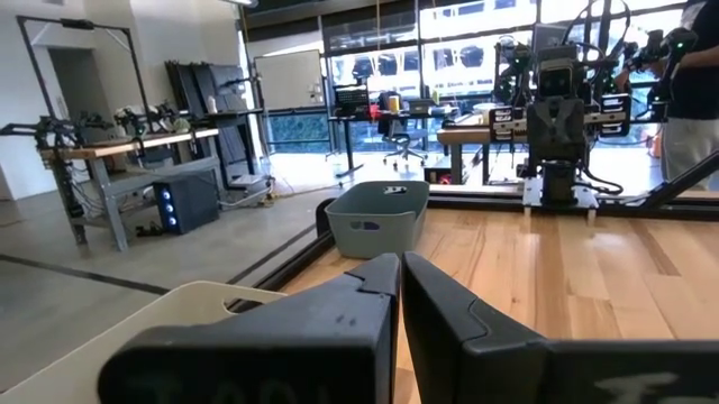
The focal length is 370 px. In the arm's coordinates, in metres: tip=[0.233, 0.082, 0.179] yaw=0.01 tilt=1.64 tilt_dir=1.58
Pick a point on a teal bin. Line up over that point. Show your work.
Teal bin: at (371, 223)
Spot straight below the gripper: below the picture
Error right in the picture ≈ -0.009 m
Error up in the picture ≈ 0.403 m
Picture right, in the arm's axes = (cos(yaw), sin(yaw)) = (cos(0.01), sin(0.01)) = (1.000, 0.010)
Picture up, in the arm's axes = (-sin(yaw), cos(yaw)) = (-0.010, 1.000)
Move = error right × picture right + error up × picture up = -0.009 × (1.000, 0.010) + 0.403 × (-0.010, 1.000) = (-0.013, 0.403) m
Goal = tip + move = (0.233, 0.082) + (-0.013, 0.403) = (0.220, 0.485) m
Length of the move = √((-0.013)² + 0.403²) = 0.403 m
Lined up before the move (within 0.02 m)? 0.403 ≥ 0.02, so no
